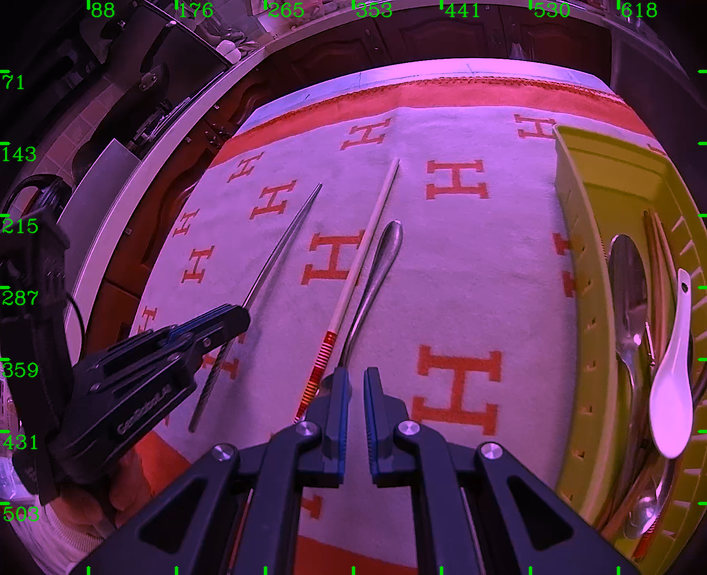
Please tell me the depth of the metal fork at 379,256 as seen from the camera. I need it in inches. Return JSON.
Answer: {"answer_in": 6.8}
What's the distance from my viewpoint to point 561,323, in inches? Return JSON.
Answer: {"answer_in": 4.6}
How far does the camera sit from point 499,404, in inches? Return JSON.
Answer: {"answer_in": 4.6}
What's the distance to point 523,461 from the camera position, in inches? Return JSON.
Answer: {"answer_in": 3.9}
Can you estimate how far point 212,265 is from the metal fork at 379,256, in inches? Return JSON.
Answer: {"answer_in": 6.9}
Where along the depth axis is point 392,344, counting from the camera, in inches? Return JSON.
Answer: {"answer_in": 5.9}
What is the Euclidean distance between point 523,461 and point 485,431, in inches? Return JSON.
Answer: {"answer_in": 1.1}
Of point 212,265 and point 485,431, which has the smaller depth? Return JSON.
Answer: {"answer": "point 485,431"}
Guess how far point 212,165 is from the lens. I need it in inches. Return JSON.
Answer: {"answer_in": 14.6}
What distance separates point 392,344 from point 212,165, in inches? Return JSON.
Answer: {"answer_in": 16.9}
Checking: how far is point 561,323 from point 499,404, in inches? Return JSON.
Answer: {"answer_in": 2.2}
